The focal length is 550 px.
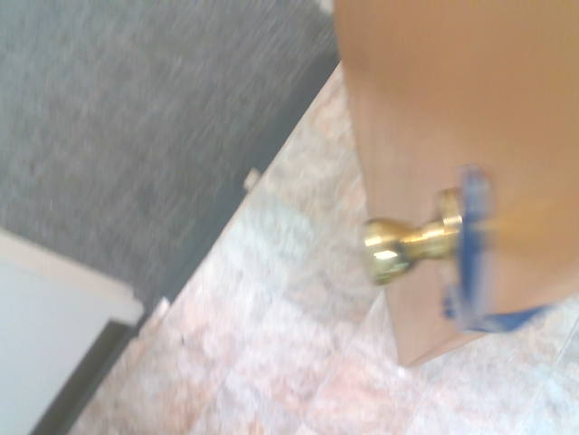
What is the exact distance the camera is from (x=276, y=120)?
156.5 centimetres

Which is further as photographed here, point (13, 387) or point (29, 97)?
point (29, 97)

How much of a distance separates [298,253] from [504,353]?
516 millimetres

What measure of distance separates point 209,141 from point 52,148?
47.1cm

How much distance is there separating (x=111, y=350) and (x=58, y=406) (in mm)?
165

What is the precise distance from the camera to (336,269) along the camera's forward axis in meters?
1.329

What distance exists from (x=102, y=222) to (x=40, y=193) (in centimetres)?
22.2

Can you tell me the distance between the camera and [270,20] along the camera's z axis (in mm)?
1667

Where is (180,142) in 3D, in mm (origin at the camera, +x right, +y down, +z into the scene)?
(-313, -198, 1560)

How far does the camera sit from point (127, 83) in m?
1.660

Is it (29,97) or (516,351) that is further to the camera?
(29,97)

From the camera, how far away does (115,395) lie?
131.2 cm

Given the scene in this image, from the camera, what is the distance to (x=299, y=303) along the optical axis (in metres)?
1.317

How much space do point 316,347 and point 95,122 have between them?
923 millimetres

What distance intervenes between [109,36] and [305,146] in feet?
2.538

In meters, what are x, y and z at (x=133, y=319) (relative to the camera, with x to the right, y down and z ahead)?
(-0.380, 0.259, 1.334)

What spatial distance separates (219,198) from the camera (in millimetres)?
1484

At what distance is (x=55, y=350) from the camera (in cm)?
113.3

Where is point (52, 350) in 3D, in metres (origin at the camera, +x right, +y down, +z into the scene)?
(-0.482, 0.279, 1.122)

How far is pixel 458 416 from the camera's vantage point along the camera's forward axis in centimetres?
120.4

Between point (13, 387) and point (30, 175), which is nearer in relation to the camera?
point (13, 387)
